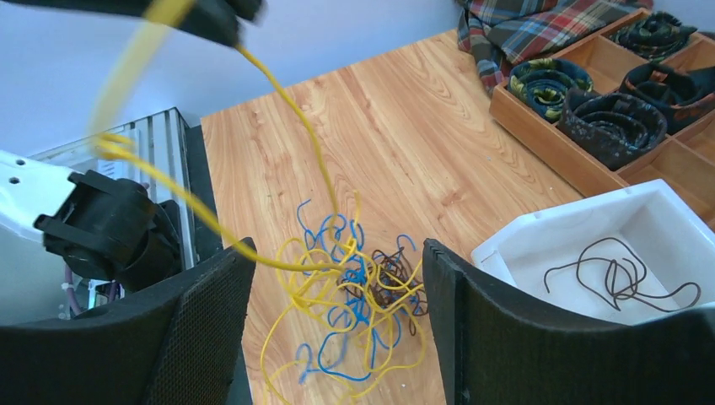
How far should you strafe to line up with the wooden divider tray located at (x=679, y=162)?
From here, 35.8 cm to the right.
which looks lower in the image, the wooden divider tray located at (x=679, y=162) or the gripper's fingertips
The gripper's fingertips are lower in the image.
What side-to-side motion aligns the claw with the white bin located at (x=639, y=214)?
Best guess: 28.8 cm to the right.
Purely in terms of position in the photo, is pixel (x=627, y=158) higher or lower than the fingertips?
In the photo, pixel (x=627, y=158) appears higher than the fingertips.
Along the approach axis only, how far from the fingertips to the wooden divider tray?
Around 20.4 cm forward.
